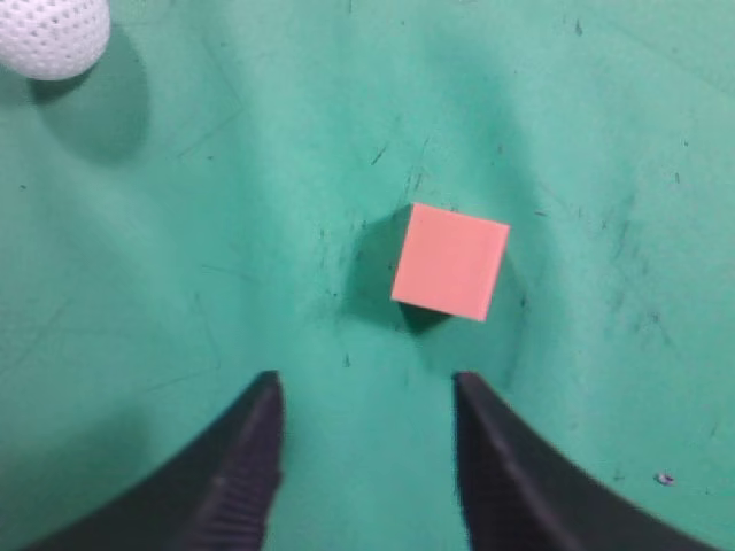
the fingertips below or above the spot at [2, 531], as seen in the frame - Above.
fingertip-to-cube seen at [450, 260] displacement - 2.7 cm right, 0.1 cm up, 5.4 cm forward.
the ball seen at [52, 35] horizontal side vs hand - Left.
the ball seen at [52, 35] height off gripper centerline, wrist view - 6.3 cm up.
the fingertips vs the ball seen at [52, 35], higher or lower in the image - Lower.
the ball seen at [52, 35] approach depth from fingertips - 8.1 cm.
